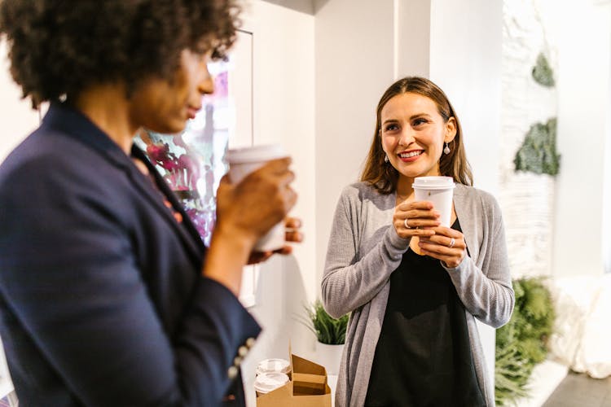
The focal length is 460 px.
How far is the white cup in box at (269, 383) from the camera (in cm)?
166.4
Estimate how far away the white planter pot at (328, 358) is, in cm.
204.9
